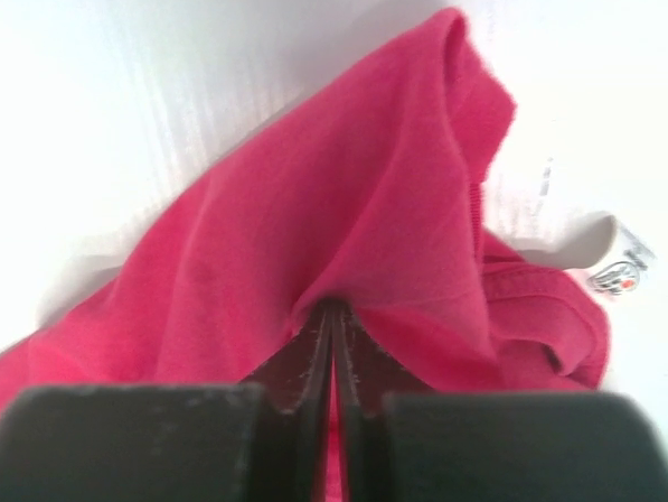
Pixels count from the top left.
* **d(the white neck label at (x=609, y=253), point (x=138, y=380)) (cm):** 18
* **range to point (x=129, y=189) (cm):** 15
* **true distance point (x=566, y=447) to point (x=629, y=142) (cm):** 14
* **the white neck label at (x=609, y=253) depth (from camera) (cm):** 15
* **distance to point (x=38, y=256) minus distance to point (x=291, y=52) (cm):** 4
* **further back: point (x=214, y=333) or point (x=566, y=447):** point (x=214, y=333)
